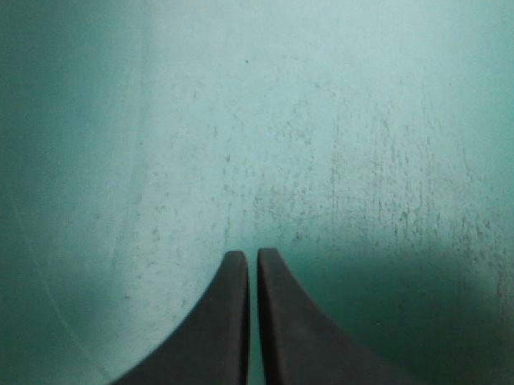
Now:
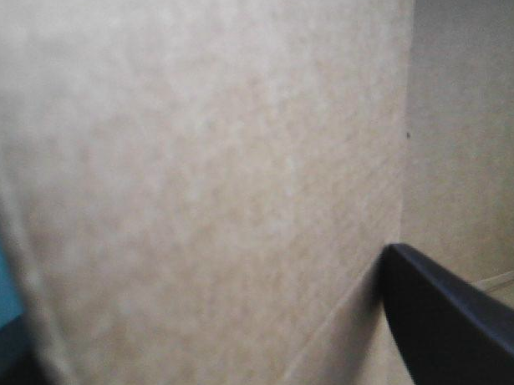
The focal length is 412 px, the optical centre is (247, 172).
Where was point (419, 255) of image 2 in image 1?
on the gripper
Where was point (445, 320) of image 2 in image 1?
on the gripper
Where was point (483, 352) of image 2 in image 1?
on the gripper
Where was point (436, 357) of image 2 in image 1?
on the gripper
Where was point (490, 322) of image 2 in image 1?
on the gripper
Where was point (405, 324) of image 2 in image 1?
on the gripper
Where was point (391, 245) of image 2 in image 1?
on the gripper
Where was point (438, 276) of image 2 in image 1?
on the gripper
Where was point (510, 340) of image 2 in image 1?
on the gripper
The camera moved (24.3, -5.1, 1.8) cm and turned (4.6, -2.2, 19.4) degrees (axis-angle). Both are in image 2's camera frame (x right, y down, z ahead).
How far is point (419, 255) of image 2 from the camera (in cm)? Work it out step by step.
In image 1: it moves with the camera, so can't triangulate
Depth by eye ≈ 10.8 cm
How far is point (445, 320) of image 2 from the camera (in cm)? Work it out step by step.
In image 1: it moves with the camera, so can't triangulate
Depth by eye ≈ 8.7 cm
